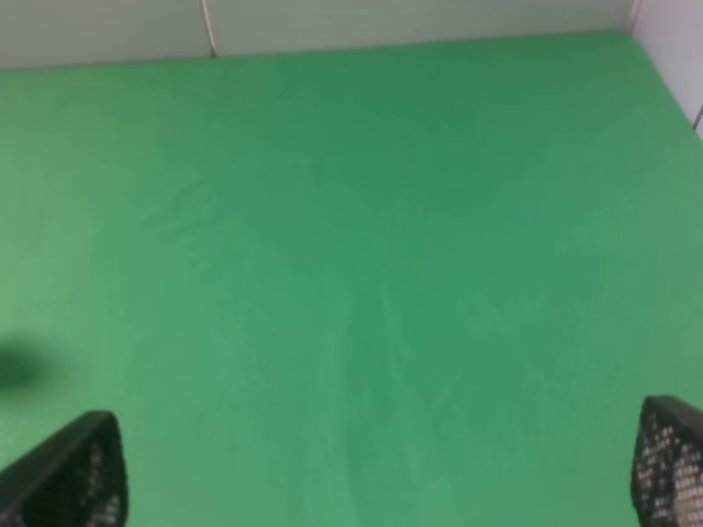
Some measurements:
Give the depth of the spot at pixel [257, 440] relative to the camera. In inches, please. Roughly 15.4in.
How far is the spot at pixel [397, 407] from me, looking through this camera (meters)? It's about 0.404m away.
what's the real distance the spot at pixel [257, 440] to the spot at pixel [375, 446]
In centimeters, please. I'd say 6.8cm.
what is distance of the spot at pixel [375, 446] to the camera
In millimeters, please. That's 388mm.
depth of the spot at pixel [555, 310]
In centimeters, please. About 45.0cm from the camera.
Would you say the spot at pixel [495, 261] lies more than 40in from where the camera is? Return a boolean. false
